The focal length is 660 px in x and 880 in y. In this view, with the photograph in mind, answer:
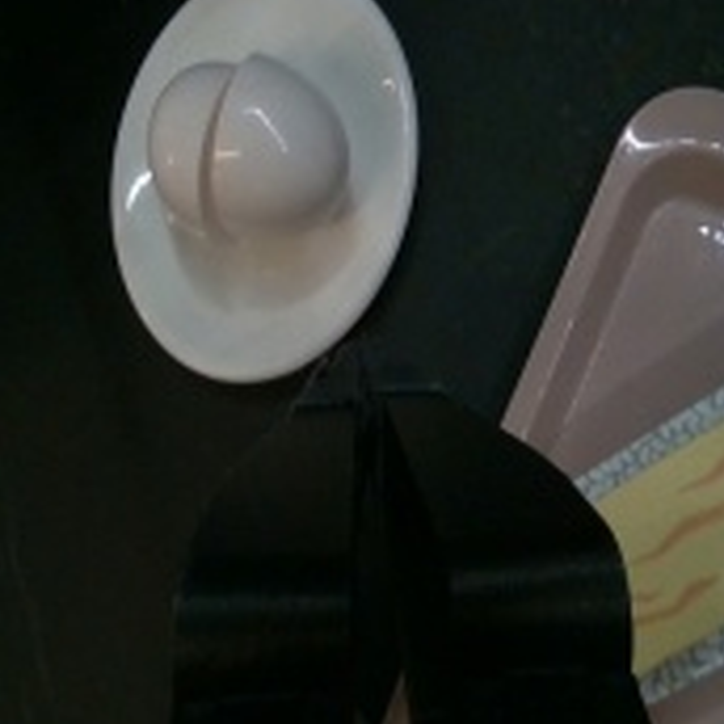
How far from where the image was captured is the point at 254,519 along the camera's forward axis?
82mm

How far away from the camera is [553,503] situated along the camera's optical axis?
0.084 meters

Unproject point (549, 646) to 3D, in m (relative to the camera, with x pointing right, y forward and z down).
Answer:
(0.020, 0.074, 0.023)

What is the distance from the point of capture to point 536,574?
0.075 meters

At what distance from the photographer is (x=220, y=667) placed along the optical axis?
73 mm

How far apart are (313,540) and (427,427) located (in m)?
0.030

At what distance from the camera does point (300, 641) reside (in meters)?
0.073

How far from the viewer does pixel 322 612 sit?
73 mm

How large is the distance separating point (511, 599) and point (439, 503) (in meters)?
0.015

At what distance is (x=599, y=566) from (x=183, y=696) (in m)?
0.047

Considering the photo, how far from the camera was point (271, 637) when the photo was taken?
73 millimetres

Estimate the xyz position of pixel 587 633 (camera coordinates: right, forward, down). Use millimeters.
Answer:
(24, 75, 22)

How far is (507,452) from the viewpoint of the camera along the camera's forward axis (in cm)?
9.6

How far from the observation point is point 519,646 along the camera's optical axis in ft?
0.243

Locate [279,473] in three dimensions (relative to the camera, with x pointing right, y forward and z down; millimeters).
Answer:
(-11, 92, 11)
